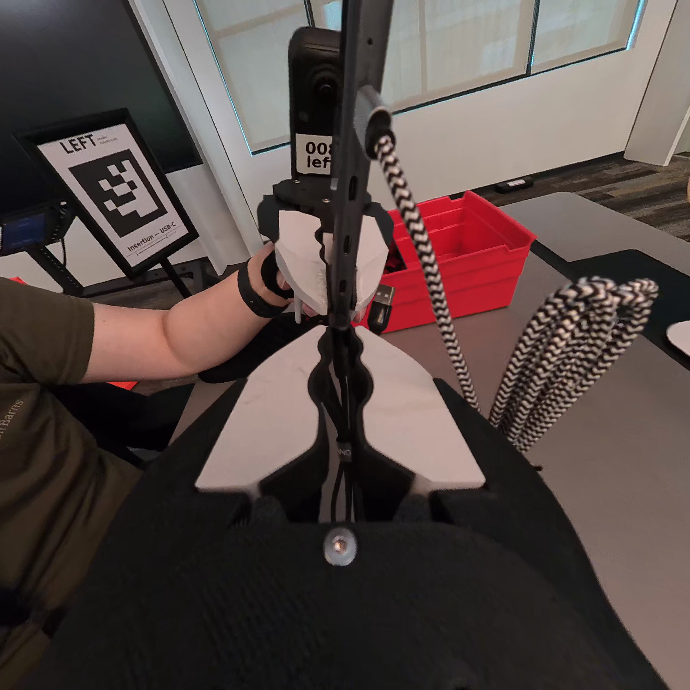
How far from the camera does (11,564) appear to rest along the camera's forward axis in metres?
0.267

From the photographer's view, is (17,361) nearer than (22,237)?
Yes

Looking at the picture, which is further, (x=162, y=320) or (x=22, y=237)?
(x=22, y=237)

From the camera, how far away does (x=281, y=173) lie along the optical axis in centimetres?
250.1

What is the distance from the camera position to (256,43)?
6.707 ft

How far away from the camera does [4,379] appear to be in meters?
0.308

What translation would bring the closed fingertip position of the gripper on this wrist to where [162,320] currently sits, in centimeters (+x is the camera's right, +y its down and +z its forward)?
(-25.9, -2.8, 26.9)

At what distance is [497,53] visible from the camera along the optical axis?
216.0 cm

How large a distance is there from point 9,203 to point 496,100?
311.8 cm

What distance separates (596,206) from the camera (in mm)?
558

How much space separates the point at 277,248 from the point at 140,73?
4.497ft

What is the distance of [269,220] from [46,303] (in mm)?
330

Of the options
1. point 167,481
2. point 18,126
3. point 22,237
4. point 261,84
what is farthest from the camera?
point 261,84

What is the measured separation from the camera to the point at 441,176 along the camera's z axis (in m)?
2.588

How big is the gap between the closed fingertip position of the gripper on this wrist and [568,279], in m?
0.442

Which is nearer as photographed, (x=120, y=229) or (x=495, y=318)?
(x=495, y=318)

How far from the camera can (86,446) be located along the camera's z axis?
1.198 feet

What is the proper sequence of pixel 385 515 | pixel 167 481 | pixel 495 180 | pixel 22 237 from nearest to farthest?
1. pixel 167 481
2. pixel 385 515
3. pixel 22 237
4. pixel 495 180

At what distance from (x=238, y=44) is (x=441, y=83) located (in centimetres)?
152.0

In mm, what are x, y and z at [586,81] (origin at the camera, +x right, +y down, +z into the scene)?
(1867, -2039, 2236)

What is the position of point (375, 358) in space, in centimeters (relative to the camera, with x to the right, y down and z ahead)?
(1.1, 0.5, 10.5)

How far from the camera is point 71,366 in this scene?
348mm

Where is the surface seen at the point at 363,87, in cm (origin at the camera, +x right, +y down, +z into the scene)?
(0.5, -6.5, 7.3)

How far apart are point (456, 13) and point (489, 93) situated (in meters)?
0.549

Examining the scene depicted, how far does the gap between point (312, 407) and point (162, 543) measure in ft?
0.141

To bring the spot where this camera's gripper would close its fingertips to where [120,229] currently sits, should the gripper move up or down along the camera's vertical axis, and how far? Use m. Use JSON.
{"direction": "up", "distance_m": 0.269}

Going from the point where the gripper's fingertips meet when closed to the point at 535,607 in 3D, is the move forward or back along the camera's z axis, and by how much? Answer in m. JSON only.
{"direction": "back", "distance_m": 0.102}
